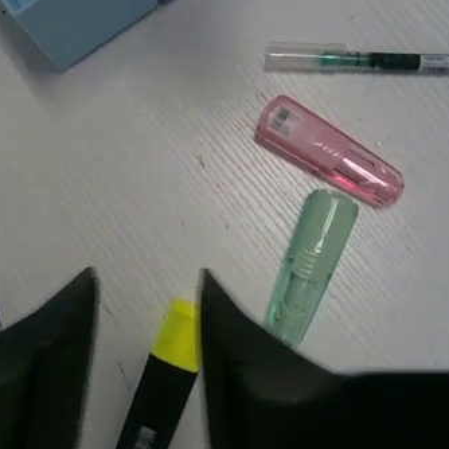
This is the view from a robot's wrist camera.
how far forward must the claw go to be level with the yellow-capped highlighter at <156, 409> 1.6 cm.
